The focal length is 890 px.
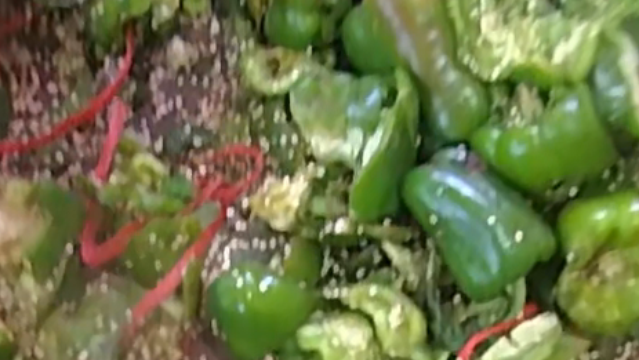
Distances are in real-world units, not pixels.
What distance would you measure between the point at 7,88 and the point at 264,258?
0.224 metres

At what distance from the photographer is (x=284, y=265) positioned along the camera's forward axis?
503 millimetres

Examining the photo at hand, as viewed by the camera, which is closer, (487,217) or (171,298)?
(487,217)

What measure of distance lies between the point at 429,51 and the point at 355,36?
53 mm

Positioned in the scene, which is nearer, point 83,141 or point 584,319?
point 584,319

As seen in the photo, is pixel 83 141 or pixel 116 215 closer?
pixel 116 215

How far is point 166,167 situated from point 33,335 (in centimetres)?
12.7

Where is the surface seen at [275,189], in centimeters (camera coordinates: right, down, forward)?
(-2.5, 0.5, 50.8)

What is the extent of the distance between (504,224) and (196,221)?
18.2 centimetres

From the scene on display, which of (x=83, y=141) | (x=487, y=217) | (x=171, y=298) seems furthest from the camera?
(x=83, y=141)

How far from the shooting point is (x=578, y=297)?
0.490 m

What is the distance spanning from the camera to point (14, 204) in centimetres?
51.1

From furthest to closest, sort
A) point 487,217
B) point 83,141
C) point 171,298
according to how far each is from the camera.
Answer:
point 83,141, point 171,298, point 487,217

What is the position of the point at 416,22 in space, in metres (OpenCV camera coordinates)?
(0.057, -0.093, 0.526)

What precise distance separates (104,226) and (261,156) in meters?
0.102

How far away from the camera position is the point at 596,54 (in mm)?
491

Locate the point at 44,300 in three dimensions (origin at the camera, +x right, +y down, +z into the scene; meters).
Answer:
(-0.156, 0.068, 0.515)

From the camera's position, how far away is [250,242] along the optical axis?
0.517 m

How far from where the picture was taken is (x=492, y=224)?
480 mm

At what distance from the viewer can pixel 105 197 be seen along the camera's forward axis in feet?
1.725

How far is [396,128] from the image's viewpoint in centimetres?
49.3

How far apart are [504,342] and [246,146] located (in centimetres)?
19.8

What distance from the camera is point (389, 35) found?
1.743 ft
